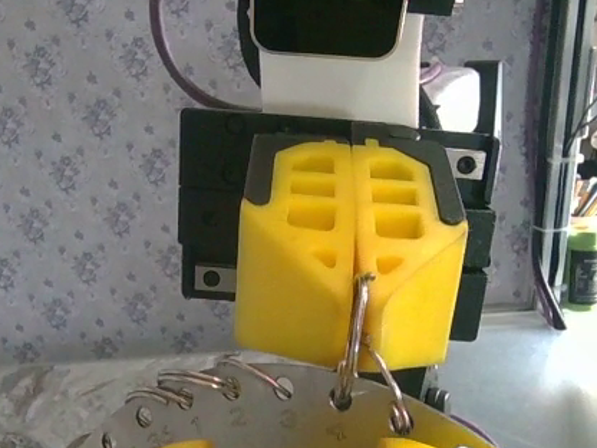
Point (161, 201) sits 72 cm from the camera.
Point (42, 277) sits 76 cm from the camera.
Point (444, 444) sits 10 cm from the camera.
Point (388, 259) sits 11 cm from the camera.
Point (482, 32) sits 66 cm from the camera.
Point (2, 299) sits 76 cm from the camera.
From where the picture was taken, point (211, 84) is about 68 cm away.
